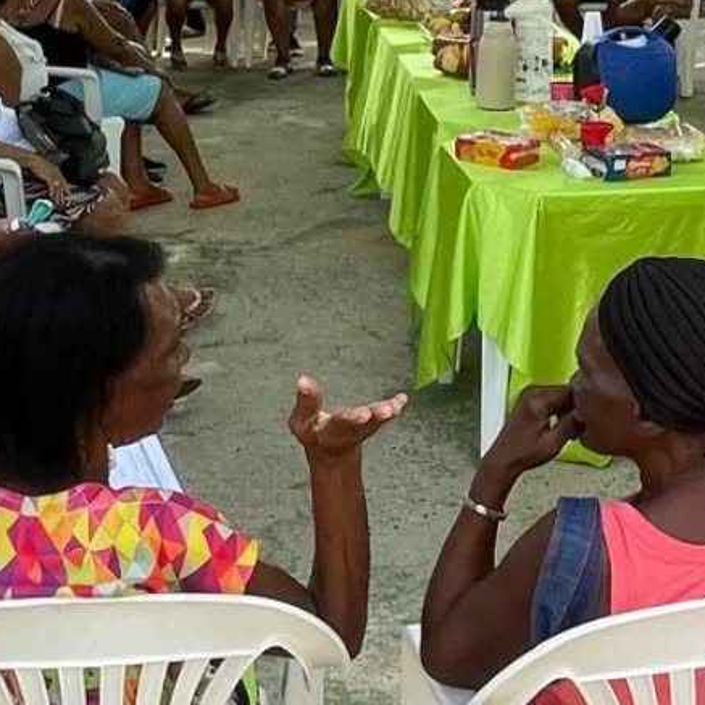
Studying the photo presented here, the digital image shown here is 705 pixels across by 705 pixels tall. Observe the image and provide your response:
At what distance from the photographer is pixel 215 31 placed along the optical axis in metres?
9.05

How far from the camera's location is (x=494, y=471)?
6.46ft

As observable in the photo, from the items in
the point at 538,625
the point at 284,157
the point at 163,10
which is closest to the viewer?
the point at 538,625

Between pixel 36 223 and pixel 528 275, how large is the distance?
131 cm

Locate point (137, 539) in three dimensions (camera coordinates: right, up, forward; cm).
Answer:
(-25, -21, 183)

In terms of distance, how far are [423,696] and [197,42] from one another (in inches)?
308

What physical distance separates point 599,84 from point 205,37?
19.1 ft

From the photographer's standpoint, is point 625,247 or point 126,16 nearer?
point 625,247

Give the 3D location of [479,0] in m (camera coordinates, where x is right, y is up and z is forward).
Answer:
(0.42, 1.17, 5.00)

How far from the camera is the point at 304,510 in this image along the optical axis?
3678 millimetres

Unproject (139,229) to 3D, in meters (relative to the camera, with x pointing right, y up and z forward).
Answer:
(-0.80, 0.47, 5.85)

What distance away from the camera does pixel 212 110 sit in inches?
302

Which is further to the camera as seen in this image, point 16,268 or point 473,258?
point 473,258

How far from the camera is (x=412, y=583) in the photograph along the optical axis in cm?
335

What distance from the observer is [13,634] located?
5.64ft

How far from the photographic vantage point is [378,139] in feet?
19.0

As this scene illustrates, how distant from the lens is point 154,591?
1.85 m

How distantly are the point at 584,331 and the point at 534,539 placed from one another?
0.94 feet

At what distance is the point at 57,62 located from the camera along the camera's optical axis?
5.64 metres

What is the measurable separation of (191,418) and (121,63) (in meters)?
2.06

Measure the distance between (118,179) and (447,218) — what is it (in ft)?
5.31

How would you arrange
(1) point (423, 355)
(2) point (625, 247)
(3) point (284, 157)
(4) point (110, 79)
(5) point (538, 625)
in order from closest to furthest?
(5) point (538, 625) → (2) point (625, 247) → (1) point (423, 355) → (4) point (110, 79) → (3) point (284, 157)

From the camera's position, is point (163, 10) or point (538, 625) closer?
point (538, 625)
